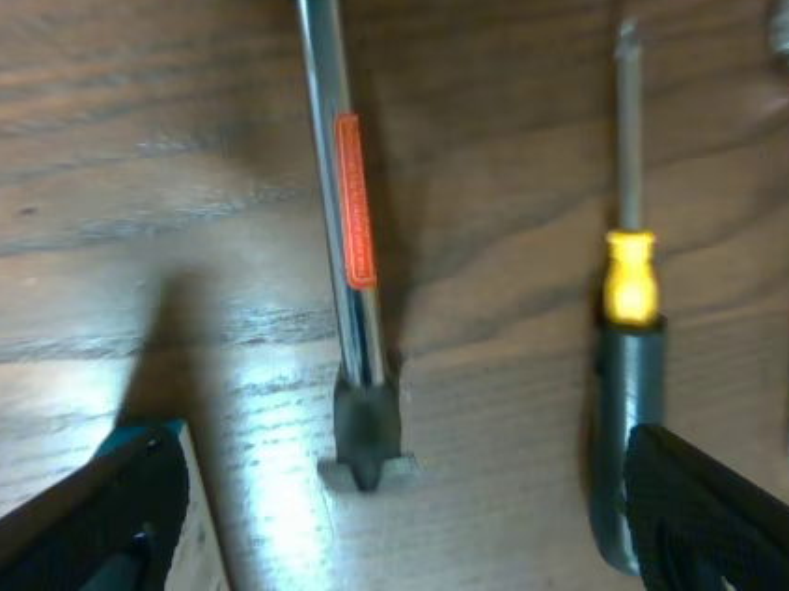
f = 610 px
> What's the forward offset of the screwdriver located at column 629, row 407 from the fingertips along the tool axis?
5.4 cm.
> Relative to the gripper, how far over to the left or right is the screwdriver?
6.0 cm to the right.
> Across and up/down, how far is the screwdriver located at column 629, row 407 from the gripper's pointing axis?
6.0 cm to the right, 3.0 cm down.
